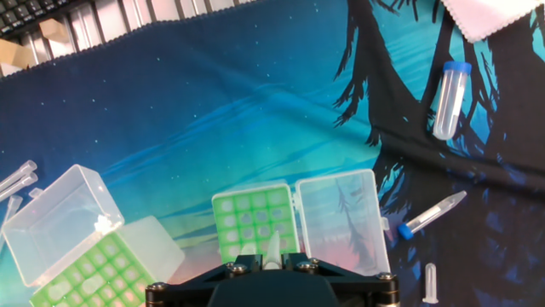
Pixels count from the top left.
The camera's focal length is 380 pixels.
How wide do my fingers need to spread to hold the blue-capped tube? -> ~1.1 in
How far apart, point to point, are the dotted-grid holder at 252,223 and the light-green holder at 89,274? -> ~7.4 in
Of the blue-capped tube and the light-green holder at 89,274, which has the smaller depth? -> the light-green holder
